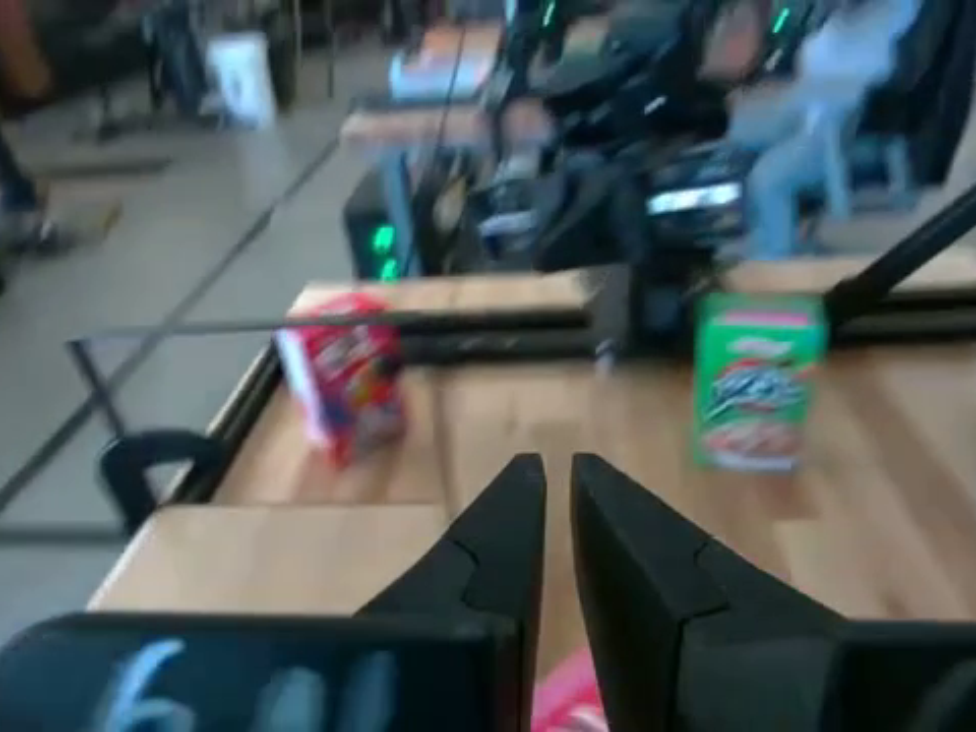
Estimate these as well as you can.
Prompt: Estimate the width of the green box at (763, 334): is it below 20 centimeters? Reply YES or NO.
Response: YES

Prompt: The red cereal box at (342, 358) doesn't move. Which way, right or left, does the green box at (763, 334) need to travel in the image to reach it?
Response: left

